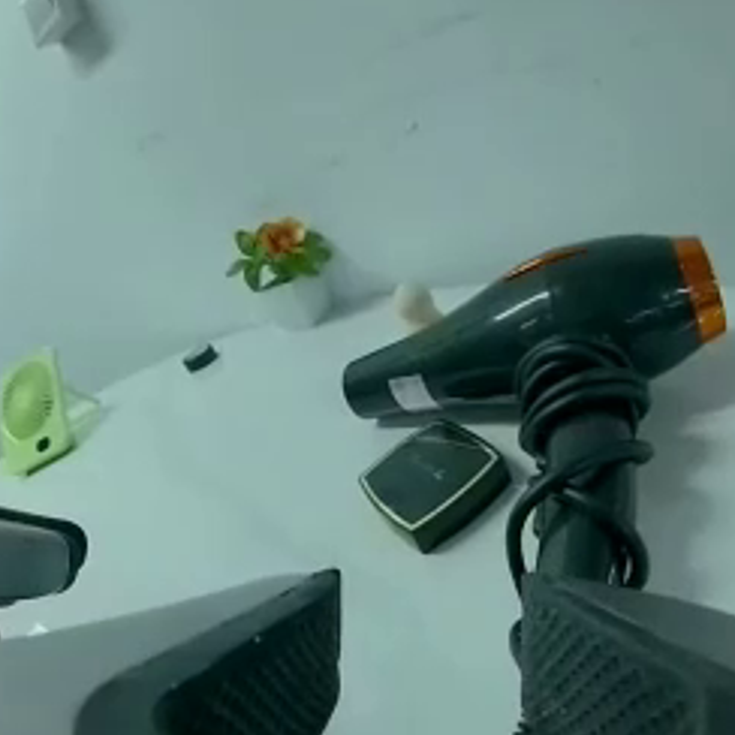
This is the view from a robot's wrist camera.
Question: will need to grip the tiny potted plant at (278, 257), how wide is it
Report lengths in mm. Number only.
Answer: 136

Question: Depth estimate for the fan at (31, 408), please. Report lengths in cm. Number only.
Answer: 54.2

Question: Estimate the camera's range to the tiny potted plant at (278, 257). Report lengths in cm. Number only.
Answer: 51.4

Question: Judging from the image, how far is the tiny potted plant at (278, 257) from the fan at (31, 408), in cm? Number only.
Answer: 45.4

